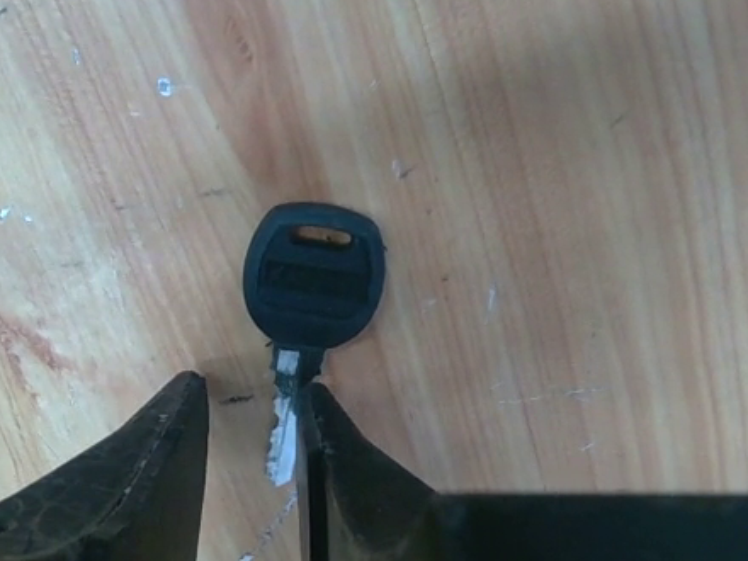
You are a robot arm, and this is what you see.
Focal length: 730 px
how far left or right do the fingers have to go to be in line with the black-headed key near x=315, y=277 Around 1.3 centimetres to the right.
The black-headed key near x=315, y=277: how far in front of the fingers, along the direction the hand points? Roughly 1.1 centimetres ahead of the tips.
